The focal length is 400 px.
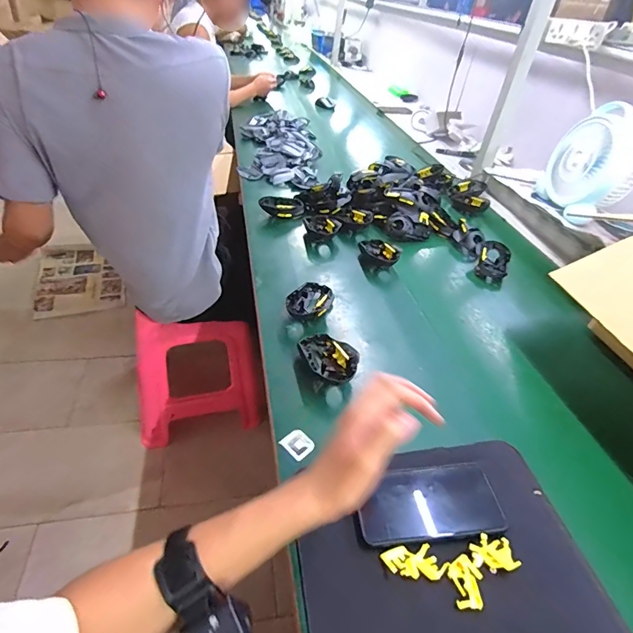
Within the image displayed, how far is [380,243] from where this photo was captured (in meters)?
0.911

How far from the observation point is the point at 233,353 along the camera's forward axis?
1.231m

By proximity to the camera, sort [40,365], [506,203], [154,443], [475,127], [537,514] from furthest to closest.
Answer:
[475,127]
[40,365]
[154,443]
[506,203]
[537,514]

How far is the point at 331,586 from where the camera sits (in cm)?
41.6

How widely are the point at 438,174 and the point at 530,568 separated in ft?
3.542

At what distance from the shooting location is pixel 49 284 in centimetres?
185.1

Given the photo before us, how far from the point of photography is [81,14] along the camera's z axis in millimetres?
650

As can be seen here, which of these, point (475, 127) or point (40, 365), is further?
point (475, 127)

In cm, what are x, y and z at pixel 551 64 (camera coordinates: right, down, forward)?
(77.6, -83.5, 131.3)

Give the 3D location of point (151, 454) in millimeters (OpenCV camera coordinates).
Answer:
(-519, 431, 1278)

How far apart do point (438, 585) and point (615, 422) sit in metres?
0.658

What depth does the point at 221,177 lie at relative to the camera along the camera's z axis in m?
1.471

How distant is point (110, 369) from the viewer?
154.4 centimetres

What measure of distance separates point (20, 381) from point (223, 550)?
162.7 centimetres

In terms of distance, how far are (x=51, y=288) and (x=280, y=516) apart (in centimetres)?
192.4

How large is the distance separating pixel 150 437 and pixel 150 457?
0.064m

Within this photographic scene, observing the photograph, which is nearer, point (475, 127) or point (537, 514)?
point (537, 514)

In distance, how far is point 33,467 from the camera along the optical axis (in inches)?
49.82

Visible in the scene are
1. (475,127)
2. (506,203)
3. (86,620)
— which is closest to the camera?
(86,620)

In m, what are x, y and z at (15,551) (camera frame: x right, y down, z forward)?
(-0.776, 0.604, 1.055)

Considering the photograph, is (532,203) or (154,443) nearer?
(532,203)

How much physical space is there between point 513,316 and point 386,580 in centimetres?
78.6

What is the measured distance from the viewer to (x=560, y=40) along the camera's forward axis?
1.047m
